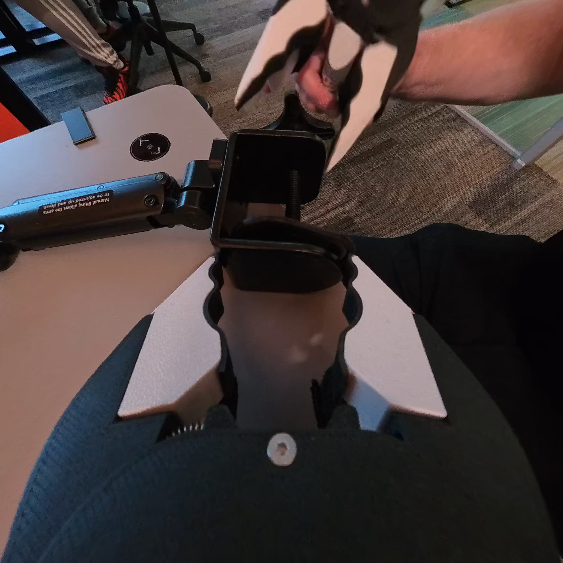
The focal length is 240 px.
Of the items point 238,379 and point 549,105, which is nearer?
point 238,379

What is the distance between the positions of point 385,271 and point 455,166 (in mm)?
1223

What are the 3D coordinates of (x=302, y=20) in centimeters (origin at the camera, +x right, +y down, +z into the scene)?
(1.6, -19.6, 18.1)

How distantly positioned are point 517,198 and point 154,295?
1.608m

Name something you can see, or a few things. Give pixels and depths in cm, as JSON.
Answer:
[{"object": "pale rounded tabletop", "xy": [74, 320], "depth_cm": 16.4}, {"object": "black C-shaped desk clamp", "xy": [270, 195], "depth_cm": 18.1}, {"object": "round black sticker", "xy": [149, 146], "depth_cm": 22.2}]

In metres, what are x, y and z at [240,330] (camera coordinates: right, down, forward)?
(-0.028, 0.033, 0.163)

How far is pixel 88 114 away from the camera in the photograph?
0.235 meters

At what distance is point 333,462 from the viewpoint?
4.7cm

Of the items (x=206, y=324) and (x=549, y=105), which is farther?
(x=549, y=105)

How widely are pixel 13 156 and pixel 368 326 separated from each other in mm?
323

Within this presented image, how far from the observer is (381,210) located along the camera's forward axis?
112.0 cm

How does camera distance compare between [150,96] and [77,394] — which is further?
[150,96]

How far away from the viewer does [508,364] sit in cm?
28.4

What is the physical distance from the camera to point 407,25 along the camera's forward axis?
0.187m

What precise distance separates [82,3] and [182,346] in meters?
2.164

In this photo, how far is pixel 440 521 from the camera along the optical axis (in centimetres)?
4.0

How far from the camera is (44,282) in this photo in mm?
174

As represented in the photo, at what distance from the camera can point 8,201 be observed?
199mm
